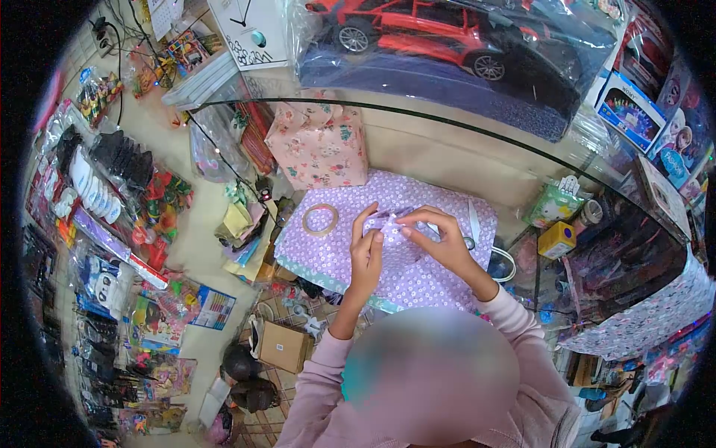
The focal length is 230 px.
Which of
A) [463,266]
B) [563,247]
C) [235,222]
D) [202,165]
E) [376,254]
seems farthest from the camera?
[235,222]

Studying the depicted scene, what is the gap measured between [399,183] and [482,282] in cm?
35.8

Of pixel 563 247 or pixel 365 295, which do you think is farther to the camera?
pixel 563 247

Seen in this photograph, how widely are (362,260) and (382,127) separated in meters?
0.348

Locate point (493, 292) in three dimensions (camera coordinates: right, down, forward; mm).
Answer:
(198, 115, 327)

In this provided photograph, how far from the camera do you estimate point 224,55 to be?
0.215m

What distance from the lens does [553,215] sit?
428mm

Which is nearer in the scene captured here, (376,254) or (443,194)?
(376,254)

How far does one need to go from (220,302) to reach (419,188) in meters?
1.245

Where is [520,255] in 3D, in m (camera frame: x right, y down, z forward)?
(0.476, 0.108, 0.627)

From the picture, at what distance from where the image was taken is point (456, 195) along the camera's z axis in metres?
0.566

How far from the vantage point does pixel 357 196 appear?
60.0 cm

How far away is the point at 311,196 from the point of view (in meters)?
0.615

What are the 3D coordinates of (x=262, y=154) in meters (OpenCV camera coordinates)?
(-0.308, -0.187, 0.567)

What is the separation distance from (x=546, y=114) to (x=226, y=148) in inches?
29.33

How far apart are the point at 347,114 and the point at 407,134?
165 millimetres

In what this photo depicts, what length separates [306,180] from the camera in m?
0.589

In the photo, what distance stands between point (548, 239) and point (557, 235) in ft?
0.118

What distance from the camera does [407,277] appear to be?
0.497m

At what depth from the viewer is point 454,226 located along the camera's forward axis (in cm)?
31.4

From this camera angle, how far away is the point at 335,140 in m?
0.459

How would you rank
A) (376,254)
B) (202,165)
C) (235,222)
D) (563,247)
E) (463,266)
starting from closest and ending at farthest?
1. (463,266)
2. (376,254)
3. (563,247)
4. (202,165)
5. (235,222)
